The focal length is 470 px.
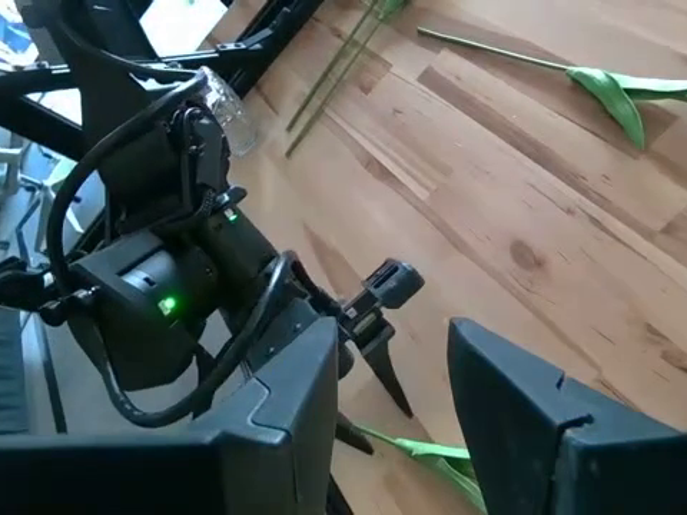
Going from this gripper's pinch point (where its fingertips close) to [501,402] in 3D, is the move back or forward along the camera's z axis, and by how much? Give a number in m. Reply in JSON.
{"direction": "back", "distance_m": 0.033}

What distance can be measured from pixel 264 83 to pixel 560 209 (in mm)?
432

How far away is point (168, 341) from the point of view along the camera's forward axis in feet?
0.783

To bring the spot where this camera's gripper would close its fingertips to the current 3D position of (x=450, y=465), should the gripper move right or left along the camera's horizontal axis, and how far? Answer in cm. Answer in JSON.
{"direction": "right", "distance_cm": 6.6}

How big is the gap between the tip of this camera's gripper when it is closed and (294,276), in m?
0.204

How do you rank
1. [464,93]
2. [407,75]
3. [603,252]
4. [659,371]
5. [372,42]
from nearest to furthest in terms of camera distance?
[659,371] < [603,252] < [464,93] < [407,75] < [372,42]

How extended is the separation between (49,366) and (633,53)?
8.791 ft

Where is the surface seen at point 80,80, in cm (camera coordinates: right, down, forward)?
(-15.6, -10.5, 28.0)

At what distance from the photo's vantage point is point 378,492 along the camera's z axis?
0.380 meters

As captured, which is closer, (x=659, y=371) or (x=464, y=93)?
(x=659, y=371)

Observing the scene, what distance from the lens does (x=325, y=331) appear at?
94mm

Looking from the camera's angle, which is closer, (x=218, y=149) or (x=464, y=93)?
(x=218, y=149)

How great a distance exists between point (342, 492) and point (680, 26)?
47.2cm

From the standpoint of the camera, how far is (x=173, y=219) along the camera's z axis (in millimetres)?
269

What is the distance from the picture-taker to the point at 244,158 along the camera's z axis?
607mm

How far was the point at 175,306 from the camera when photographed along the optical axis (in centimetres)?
24.5

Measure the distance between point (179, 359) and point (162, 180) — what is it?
10.7cm

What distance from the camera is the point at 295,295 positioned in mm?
289

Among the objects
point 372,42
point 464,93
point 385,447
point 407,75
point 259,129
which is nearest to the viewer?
point 385,447

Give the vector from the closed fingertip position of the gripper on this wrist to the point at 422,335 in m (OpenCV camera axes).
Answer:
(0.055, 0.049, 0.292)

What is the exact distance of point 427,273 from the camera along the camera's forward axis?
41.6 centimetres

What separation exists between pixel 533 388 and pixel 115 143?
27.2 cm

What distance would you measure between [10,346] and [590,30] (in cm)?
281.8

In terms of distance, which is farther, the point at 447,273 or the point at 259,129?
the point at 259,129

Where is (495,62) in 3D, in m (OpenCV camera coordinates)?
(0.147, -0.188, 0.442)

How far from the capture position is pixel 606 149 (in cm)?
36.2

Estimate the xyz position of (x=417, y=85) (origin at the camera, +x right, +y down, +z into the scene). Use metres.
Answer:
(0.078, -0.182, 0.487)
